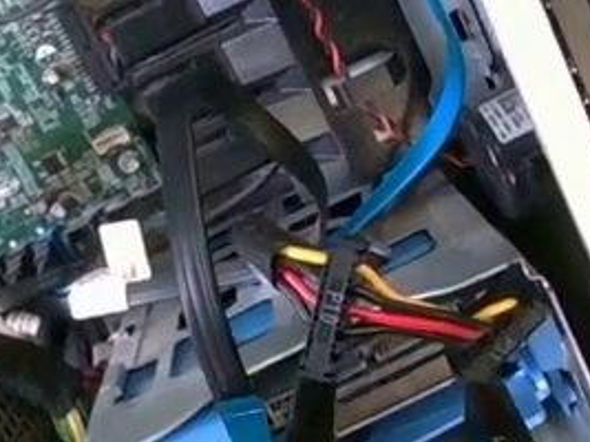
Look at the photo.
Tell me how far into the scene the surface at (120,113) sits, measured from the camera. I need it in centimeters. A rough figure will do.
~31 cm
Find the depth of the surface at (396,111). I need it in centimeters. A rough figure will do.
~23 cm
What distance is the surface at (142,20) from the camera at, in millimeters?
~231 mm
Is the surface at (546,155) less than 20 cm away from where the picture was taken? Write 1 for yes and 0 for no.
1
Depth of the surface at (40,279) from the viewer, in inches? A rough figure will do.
~11 in
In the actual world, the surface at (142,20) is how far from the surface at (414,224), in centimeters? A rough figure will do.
~9 cm
